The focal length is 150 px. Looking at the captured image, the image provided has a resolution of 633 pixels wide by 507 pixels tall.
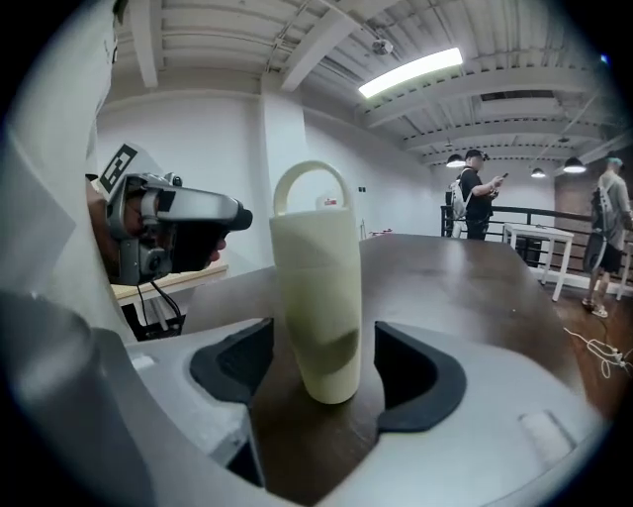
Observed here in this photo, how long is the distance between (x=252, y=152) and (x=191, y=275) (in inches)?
61.78

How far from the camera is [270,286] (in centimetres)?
40.0

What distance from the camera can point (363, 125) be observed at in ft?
7.632

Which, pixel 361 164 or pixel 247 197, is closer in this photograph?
pixel 247 197

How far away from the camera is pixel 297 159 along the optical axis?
1581 mm

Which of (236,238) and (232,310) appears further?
(236,238)

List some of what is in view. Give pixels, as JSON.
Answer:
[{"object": "bottle", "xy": [316, 288]}, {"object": "loop-handled lid", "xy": [312, 187]}]

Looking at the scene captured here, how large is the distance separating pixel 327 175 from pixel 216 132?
62.51 inches

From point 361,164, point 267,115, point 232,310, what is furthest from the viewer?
point 361,164

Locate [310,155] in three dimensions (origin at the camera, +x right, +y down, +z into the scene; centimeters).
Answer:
(-15.7, -134.8, 190.4)

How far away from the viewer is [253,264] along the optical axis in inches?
67.55

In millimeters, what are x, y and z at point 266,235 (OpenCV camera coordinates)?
(-669, -195, 1759)

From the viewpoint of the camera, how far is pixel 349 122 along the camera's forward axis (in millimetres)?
2120

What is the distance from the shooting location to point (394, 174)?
3176mm

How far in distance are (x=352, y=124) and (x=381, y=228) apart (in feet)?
6.976

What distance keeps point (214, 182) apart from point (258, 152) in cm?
63.7

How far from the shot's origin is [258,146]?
1501 mm

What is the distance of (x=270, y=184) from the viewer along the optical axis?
1.472 m
